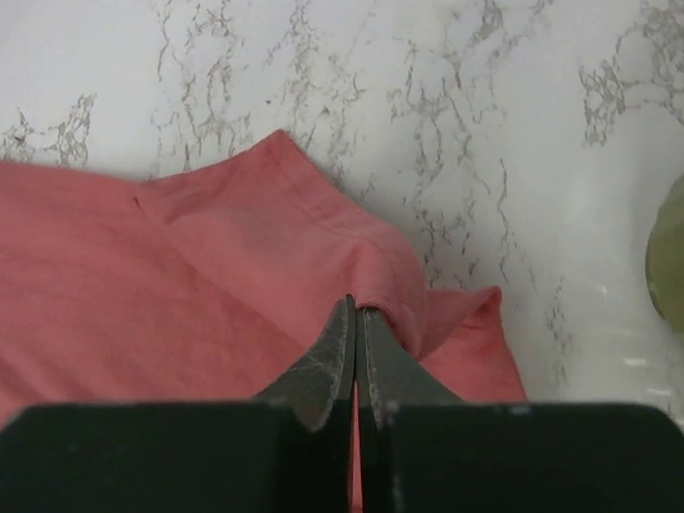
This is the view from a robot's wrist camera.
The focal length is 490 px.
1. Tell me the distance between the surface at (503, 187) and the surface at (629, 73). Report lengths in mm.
Best guess: 98 mm.
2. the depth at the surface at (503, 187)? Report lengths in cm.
26.9 cm, roughly.
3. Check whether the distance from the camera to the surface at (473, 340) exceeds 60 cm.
no
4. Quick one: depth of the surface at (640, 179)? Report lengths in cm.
Its depth is about 25.7 cm.
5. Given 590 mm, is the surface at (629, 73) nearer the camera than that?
yes
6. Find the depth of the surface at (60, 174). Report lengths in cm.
Roughly 31.7 cm from the viewpoint.
